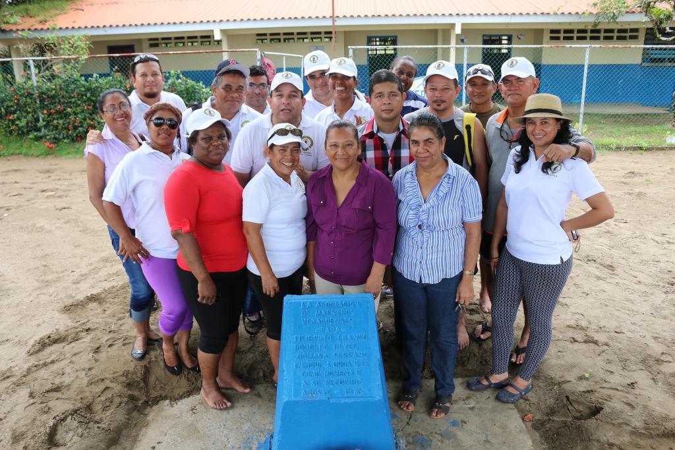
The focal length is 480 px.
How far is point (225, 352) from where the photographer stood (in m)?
3.38

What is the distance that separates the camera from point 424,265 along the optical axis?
2811 millimetres

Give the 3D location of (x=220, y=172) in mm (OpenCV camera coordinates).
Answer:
(-687, -310, 2805)

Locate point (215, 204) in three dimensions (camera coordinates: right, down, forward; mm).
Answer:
(-694, -117, 2727)

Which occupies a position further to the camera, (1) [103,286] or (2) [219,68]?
(1) [103,286]

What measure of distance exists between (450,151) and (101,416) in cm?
292

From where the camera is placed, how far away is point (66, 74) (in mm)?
11516

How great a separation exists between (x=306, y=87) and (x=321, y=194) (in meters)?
13.3

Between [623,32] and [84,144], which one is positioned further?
[623,32]

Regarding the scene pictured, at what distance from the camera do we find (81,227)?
6.74 m

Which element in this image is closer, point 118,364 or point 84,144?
point 118,364

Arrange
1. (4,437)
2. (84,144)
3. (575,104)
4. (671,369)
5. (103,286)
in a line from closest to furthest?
1. (4,437)
2. (671,369)
3. (103,286)
4. (84,144)
5. (575,104)

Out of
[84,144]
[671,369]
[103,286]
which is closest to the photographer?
[671,369]

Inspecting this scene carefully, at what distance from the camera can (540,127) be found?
2.78m

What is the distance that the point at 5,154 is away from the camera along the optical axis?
1123cm

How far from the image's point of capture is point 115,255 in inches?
228

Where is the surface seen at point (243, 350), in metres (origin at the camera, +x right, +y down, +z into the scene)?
(-0.74, 0.99, 3.78)

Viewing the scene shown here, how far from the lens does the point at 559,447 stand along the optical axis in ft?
9.51

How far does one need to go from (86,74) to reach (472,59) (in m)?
13.4

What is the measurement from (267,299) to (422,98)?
2.86 metres

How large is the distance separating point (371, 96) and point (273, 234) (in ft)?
3.69

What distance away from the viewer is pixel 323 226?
2.83m

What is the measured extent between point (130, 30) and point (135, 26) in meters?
0.21
